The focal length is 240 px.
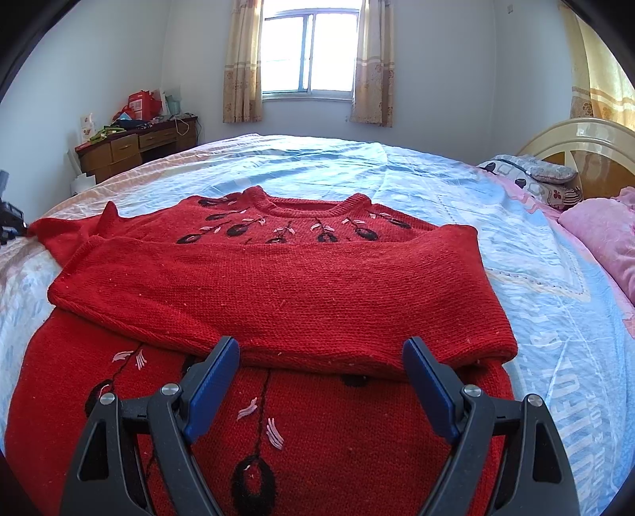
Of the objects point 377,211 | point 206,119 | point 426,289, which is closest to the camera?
point 426,289

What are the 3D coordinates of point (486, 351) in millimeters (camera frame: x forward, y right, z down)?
(102, 88, 41)

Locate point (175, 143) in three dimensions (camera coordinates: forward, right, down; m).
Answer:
(1.732, -1.338, -1.199)

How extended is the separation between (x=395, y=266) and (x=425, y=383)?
0.10m

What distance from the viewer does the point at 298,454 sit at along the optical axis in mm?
79

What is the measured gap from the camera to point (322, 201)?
31.2 cm

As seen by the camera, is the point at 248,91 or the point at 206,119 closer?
the point at 248,91

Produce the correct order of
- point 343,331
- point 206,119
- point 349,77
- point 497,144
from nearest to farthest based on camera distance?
point 343,331, point 497,144, point 349,77, point 206,119

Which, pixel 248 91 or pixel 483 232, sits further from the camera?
pixel 248 91

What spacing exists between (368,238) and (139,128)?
2.04 meters

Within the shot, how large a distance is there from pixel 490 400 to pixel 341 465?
0.06 m

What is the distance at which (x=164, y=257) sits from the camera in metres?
0.17

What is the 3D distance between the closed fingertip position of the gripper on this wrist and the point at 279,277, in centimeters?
5.0

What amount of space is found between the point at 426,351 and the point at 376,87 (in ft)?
6.76

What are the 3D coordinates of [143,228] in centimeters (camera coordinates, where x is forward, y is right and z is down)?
(21.8, -19.7, -5.0)

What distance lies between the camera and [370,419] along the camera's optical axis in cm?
9.2

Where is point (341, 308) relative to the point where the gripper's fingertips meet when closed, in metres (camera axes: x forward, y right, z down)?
(0.007, 0.011, -0.017)

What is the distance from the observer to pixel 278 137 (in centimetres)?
112.3

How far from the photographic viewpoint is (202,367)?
0.08 metres

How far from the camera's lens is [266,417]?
91 mm

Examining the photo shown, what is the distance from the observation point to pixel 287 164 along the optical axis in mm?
524

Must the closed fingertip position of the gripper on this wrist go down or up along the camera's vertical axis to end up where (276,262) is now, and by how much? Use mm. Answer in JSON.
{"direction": "up", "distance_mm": 44}

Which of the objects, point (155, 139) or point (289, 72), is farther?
point (289, 72)

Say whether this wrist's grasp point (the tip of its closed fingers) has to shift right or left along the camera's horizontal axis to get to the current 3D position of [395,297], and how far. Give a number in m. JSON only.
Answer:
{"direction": "right", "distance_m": 0.044}

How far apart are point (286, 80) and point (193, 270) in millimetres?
2332

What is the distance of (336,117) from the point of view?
178.0 centimetres

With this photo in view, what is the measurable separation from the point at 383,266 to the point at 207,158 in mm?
668
